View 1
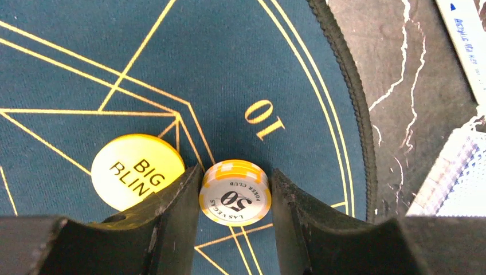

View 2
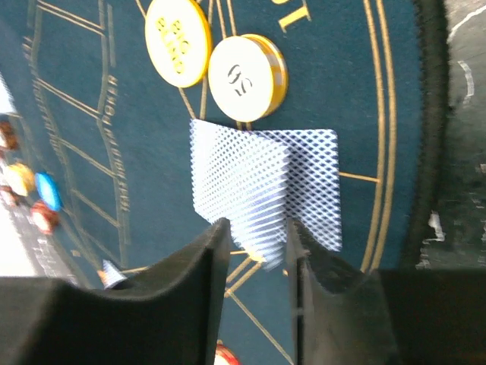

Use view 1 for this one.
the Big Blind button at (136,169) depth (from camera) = 5 in
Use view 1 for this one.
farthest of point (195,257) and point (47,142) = Point (195,257)
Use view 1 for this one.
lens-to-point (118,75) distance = 5 in
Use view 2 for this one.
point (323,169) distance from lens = 6 in
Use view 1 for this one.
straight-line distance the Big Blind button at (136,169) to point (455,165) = 8 in
